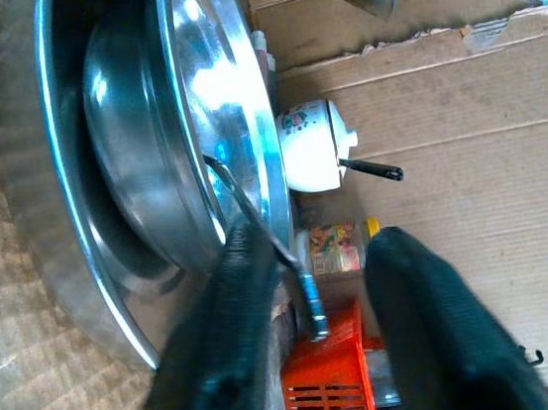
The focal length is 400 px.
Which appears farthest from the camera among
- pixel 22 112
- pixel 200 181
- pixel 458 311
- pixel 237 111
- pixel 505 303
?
pixel 505 303

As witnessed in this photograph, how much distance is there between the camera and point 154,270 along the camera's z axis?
0.163 metres

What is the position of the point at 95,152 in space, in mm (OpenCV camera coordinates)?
(-56, -17, 129)

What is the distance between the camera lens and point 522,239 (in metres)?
0.528

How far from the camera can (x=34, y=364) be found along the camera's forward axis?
0.101 m

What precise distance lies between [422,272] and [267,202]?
0.583 feet

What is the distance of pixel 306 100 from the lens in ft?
1.985

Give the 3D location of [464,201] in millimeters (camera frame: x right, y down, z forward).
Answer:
(262, -5, 547)

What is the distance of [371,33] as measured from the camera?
600 millimetres

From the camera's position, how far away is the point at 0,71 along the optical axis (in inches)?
3.96

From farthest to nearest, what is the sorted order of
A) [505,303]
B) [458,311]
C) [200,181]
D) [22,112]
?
[505,303]
[200,181]
[22,112]
[458,311]

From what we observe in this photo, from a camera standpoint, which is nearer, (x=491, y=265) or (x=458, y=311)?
(x=458, y=311)

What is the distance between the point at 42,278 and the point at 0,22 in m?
0.070

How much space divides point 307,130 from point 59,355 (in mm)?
403

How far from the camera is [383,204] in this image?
1.871 ft

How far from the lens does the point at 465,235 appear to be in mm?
544

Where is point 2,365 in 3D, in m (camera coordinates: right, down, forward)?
(-0.062, 0.037, 0.093)

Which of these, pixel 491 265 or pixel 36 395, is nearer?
pixel 36 395

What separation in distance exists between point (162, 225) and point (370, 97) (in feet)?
1.684

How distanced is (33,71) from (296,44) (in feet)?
1.883

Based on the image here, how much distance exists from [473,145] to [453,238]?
0.132 meters

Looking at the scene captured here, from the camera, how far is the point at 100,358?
12.3 cm
